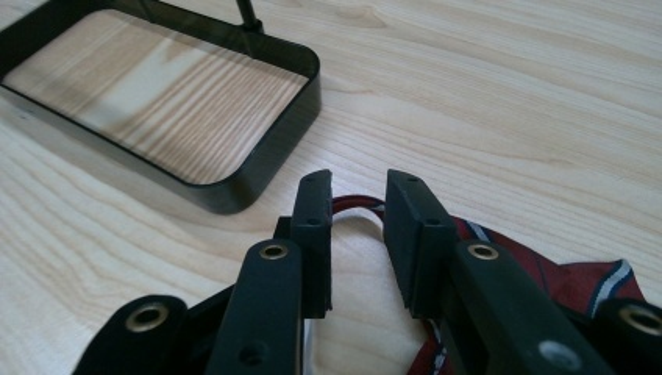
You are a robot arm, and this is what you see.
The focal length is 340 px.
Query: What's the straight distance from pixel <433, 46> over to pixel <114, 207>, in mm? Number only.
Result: 213
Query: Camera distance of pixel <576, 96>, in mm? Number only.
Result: 195
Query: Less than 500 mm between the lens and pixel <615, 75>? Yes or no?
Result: Yes.
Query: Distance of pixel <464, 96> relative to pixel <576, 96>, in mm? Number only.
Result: 64
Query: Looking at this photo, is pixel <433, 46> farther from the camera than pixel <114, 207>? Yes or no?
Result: Yes.
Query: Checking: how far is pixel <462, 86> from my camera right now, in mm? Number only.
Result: 203
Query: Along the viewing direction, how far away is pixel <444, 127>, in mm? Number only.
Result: 189
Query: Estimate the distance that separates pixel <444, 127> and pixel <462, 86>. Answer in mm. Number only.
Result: 34
